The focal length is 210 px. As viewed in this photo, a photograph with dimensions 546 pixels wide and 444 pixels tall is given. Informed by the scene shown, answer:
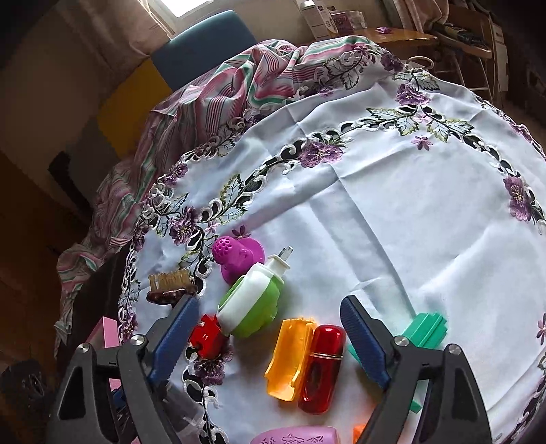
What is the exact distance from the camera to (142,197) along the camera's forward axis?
543 millimetres

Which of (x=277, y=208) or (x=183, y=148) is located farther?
(x=183, y=148)

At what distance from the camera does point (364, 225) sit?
184 mm

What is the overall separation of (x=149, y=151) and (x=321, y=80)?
52.2 cm

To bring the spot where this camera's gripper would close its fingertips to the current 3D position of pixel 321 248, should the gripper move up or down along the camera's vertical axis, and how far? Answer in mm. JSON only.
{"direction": "up", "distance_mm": 27}

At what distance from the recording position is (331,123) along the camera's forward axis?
0.872 feet

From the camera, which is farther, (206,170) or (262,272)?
(206,170)

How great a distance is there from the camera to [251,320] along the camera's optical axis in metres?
0.156

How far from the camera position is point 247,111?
35.1cm

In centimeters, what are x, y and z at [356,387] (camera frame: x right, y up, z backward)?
(6.7, -11.4, -12.1)

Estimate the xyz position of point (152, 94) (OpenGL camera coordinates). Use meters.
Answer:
(-0.442, 0.553, -0.570)

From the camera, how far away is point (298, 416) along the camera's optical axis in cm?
12.5

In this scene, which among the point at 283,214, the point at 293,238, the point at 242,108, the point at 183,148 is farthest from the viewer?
the point at 183,148

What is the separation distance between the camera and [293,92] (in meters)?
0.311

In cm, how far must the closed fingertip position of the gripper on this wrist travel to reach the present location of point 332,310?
6.7

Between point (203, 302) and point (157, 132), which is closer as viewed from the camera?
point (203, 302)

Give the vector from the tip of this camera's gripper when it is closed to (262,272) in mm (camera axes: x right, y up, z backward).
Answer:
(-5, 9, -40)

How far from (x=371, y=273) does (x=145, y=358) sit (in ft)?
0.553

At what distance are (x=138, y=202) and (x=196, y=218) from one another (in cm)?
37.4

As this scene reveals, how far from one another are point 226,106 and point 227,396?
464 millimetres

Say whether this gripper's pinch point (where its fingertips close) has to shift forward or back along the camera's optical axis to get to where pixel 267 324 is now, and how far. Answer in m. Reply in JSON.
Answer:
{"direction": "forward", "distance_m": 0.054}

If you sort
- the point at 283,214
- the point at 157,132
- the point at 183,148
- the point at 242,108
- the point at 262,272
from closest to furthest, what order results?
the point at 262,272 → the point at 283,214 → the point at 242,108 → the point at 183,148 → the point at 157,132

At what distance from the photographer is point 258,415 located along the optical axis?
0.138 metres

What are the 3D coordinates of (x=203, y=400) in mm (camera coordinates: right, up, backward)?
(-68, -169, -164)

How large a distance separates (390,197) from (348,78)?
257 millimetres

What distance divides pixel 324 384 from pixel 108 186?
3.037ft

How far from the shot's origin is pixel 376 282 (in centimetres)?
15.5
